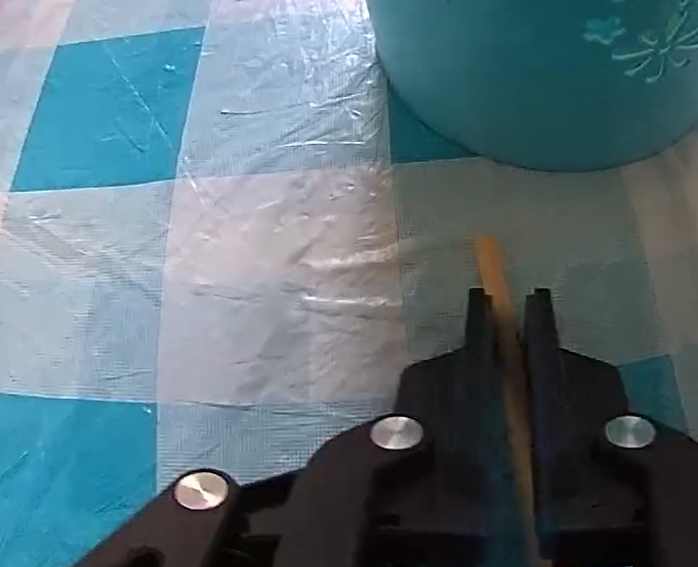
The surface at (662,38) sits 96 millimetres from the camera.
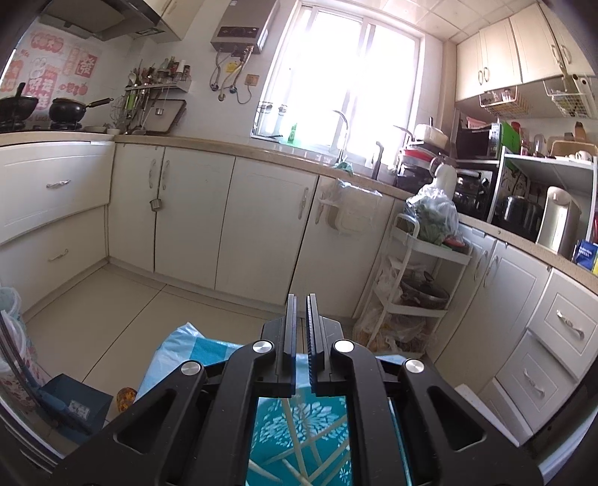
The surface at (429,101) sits 1272 millimetres from the camera.
